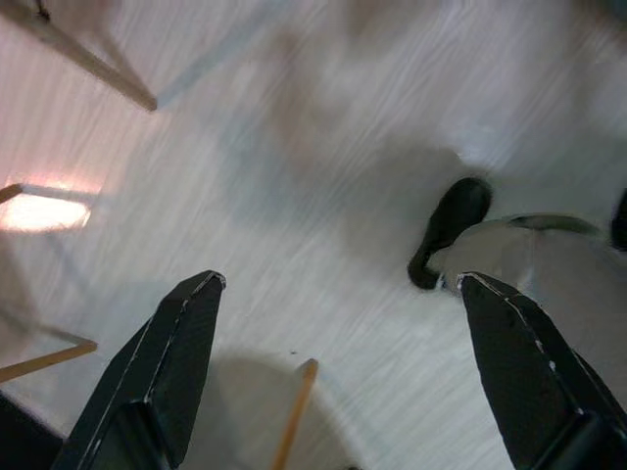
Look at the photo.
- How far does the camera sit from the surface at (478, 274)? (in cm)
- approx. 11.3 cm
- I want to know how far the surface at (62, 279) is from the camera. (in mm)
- approx. 778 mm
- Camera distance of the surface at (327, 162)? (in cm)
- approx. 62.8 cm
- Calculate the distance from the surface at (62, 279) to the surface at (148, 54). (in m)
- approx. 0.467 m
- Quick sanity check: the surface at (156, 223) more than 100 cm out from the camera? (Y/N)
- N
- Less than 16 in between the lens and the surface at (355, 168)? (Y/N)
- N
